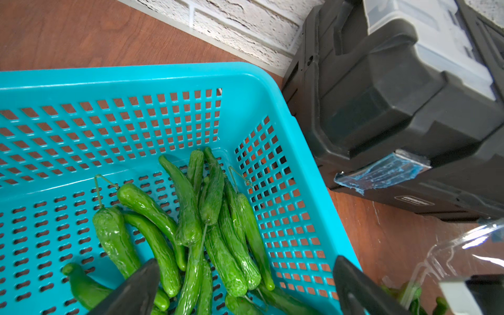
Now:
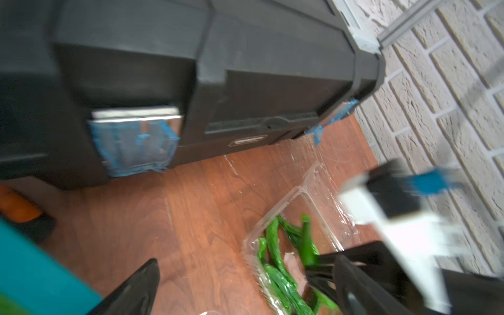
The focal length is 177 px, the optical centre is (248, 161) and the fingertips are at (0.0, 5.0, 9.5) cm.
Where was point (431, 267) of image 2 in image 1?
out of view
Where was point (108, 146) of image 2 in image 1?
[377, 167]
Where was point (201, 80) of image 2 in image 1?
[475, 154]
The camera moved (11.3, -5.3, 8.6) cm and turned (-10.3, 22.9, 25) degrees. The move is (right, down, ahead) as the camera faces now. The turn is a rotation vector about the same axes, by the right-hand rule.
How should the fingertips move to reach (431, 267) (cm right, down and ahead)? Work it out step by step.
Match in image 1: out of view, so can't triangulate
Depth by eye ≈ 13.2 cm
Right of the camera ≈ 13.7 cm
Down from the camera ≈ 7.4 cm
From the fingertips = (right, down, depth) - fingertips = (13.7, 7.4, 13.2) - (0.0, 5.0, 9.5) = (13.7, 2.4, 3.7) cm
If I closed now, would that point be between the fingertips? no
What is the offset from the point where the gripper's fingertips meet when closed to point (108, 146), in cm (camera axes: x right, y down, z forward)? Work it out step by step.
Match in image 1: (377, 167)
Lens distortion: small
With the camera's turn undone = (377, 167) rotated by (10.3, -22.9, -25) degrees = (279, 103)
Shift in x = 279 - 108 = 171 px
Pixels from centre = 279 - 248 = 31 px
Depth = (focal length × move right - pixels from centre × move ahead) / shift = (177 × 11.3 - 31 × 8.6) / 171 = (2000.1 - 266.6) / 171 = 1733.5 / 171 = 10.1 cm
Right of the camera = (x - centre x) × depth / focal length = (108 - 248) × 10.1 / 177 = -8.0 cm
Down from the camera = (y - centre y) × depth / focal length = (146 - 161) × 10.1 / 177 = -0.9 cm
From the fingertips = (right, down, depth) - fingertips = (-8.0, -0.9, 10.1) - (0.0, 5.0, 9.5) = (-8.0, -5.9, 0.6) cm
If I closed now, would that point be between the fingertips? no
